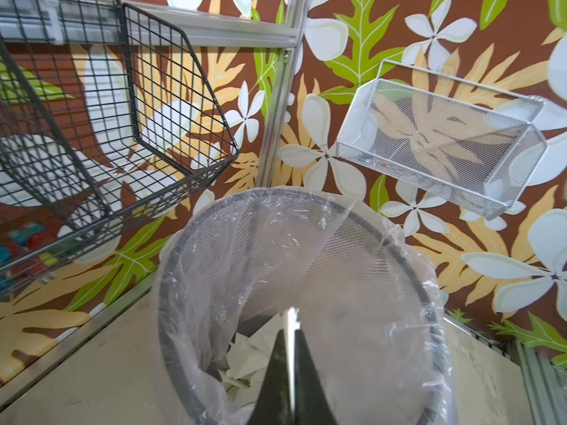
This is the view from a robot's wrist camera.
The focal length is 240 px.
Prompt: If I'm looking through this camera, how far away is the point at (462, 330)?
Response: I'd estimate 54.2 centimetres.

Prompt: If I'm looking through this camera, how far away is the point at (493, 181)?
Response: I'd estimate 41.7 centimetres.

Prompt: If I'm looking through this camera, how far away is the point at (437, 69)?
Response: I'd estimate 40.3 centimetres.

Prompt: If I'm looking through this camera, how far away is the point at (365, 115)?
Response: I'd estimate 49.6 centimetres.

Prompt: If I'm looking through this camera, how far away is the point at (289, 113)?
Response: I'd estimate 59.7 centimetres.

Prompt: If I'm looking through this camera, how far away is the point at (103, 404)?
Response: I'd estimate 32.2 centimetres.

